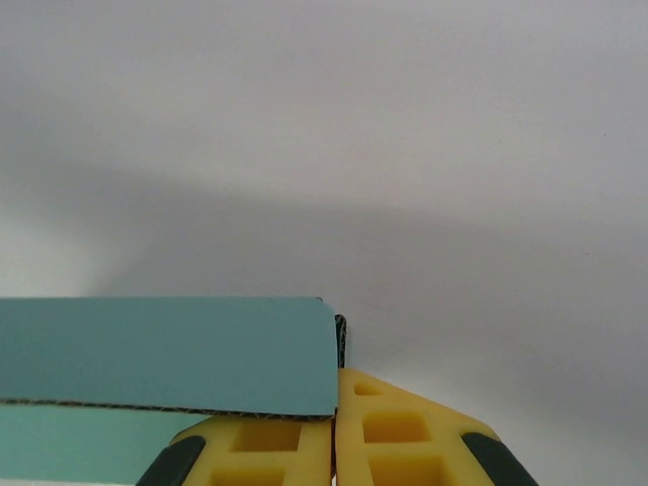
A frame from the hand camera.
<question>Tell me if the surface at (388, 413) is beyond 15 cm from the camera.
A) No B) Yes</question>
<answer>A</answer>
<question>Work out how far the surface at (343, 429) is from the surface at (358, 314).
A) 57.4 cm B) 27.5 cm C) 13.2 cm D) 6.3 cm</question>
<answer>C</answer>
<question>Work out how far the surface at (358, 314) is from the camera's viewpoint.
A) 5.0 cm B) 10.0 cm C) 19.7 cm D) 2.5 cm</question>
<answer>C</answer>
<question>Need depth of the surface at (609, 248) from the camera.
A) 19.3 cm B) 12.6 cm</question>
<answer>A</answer>
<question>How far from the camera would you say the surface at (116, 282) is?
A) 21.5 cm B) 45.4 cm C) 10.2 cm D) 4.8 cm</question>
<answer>A</answer>
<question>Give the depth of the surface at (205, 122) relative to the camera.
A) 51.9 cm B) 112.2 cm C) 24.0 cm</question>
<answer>C</answer>
